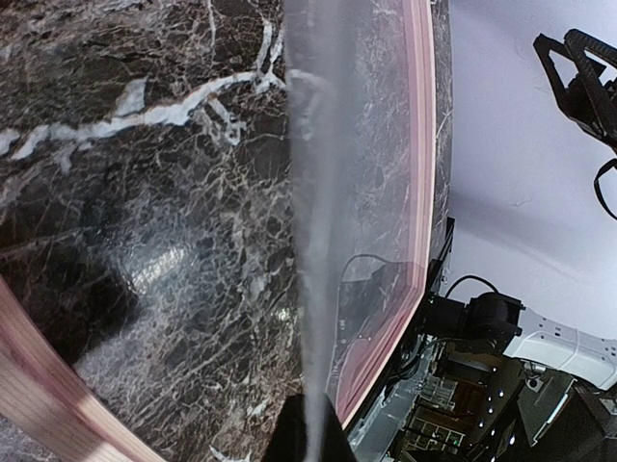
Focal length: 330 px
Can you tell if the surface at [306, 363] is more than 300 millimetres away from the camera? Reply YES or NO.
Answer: NO
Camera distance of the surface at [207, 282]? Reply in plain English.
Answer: About 122 millimetres from the camera.
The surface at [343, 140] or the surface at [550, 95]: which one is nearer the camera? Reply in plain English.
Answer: Going with the surface at [343, 140].
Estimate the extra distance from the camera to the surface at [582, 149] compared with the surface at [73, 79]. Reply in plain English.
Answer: My estimate is 319 millimetres.
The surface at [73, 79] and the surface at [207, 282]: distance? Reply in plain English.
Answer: That's roughly 85 millimetres.
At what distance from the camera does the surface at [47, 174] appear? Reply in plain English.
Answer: I'd say 66 millimetres.
